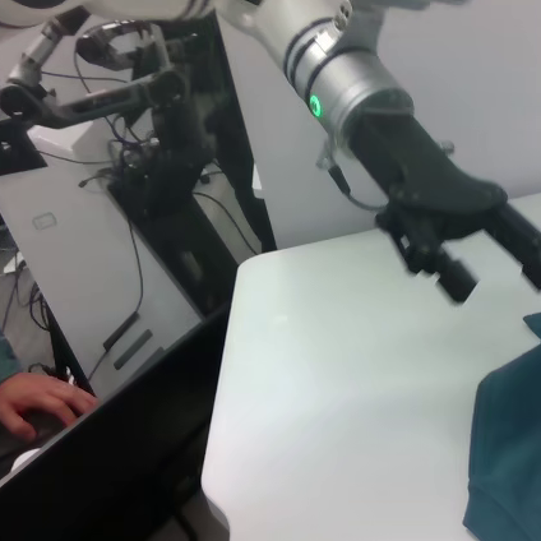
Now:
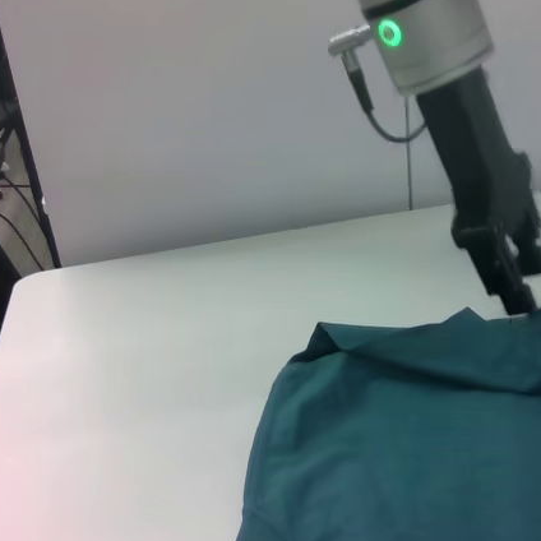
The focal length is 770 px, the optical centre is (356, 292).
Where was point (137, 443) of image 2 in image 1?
[360, 417]
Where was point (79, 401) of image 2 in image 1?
[305, 375]
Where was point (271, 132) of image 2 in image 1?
[473, 106]
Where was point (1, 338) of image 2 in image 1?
[232, 315]
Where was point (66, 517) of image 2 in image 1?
[303, 484]
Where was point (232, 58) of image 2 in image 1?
[435, 35]
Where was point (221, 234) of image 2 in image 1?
hidden
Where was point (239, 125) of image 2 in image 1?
[441, 102]
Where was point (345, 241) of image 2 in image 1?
out of view
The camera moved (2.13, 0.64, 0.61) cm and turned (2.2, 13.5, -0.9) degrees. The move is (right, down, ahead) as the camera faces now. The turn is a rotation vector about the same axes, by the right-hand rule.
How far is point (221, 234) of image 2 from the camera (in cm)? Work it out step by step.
Same point in image 1: hidden, so can't triangulate
Depth ~ 84.4 cm
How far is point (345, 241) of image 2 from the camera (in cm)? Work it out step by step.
Same point in image 1: out of view, so can't triangulate
Depth ~ 80.5 cm
